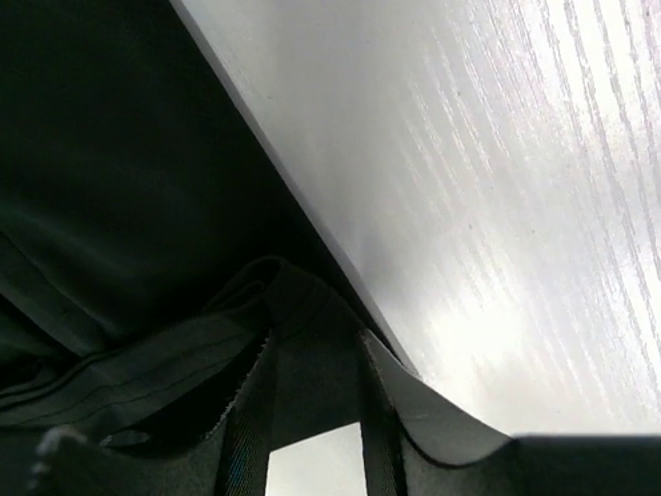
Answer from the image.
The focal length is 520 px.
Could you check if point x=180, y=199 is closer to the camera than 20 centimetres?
Yes
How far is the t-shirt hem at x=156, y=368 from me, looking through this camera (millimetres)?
173 millimetres
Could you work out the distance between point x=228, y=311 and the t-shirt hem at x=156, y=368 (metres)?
0.043 metres
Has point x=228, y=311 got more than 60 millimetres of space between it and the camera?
Yes
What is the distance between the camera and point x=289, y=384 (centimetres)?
16.9 centimetres
